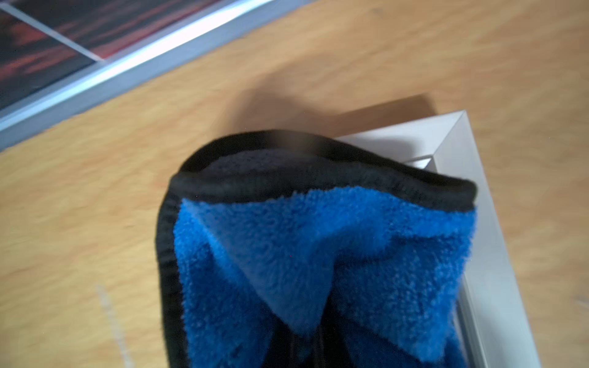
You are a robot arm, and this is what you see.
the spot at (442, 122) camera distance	0.106 m.
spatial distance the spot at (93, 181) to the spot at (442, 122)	0.228 m.
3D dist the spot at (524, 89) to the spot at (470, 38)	0.039 m.
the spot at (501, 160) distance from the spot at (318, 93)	0.106 m.
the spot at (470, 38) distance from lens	0.120 m.
